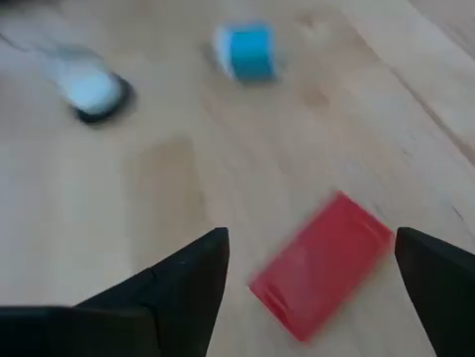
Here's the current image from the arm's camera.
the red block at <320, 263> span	2.4 inches
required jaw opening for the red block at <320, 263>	1.3 inches
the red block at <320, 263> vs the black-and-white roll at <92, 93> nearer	The red block
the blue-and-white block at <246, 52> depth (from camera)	8.0 inches
